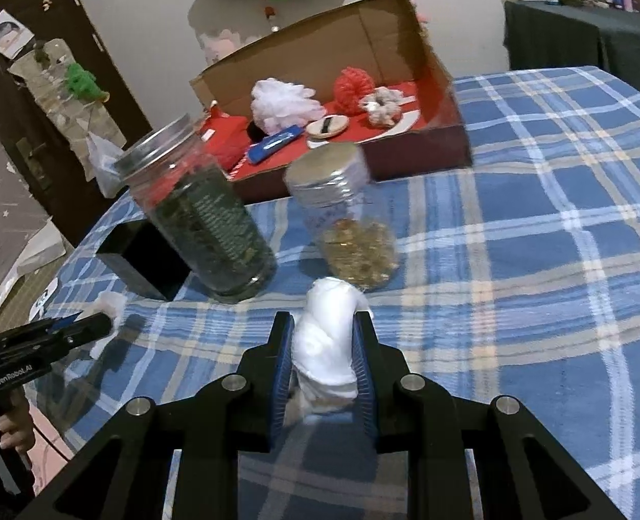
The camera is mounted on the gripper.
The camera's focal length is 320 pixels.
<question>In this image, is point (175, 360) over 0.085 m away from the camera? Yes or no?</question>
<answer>Yes</answer>
